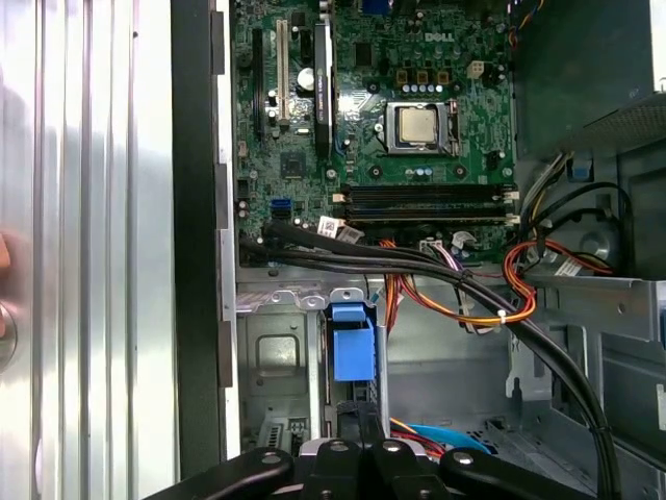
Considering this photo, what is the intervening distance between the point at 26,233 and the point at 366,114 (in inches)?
12.39

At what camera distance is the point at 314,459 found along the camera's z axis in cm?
10.8

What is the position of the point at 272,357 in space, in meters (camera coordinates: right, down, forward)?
(-0.054, 0.090, 0.361)

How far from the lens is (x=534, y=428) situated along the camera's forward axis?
1.142 feet

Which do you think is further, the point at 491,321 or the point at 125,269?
the point at 125,269

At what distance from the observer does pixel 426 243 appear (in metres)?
0.334

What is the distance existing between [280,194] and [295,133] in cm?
5.4

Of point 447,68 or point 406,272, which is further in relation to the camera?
point 447,68

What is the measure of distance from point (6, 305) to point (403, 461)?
389 millimetres

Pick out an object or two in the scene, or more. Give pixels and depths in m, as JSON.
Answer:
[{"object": "disk", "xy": [352, 344], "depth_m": 0.213}]

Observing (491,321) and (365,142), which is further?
(365,142)

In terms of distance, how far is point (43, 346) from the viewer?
35.3 cm

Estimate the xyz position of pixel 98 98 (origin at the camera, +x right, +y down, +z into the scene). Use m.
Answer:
(-0.209, -0.139, 0.362)

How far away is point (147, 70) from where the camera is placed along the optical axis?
0.365 m

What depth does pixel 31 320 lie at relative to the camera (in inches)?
13.89

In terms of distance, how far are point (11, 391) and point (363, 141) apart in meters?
0.372

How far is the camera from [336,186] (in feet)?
1.161

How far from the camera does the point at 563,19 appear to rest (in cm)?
30.3
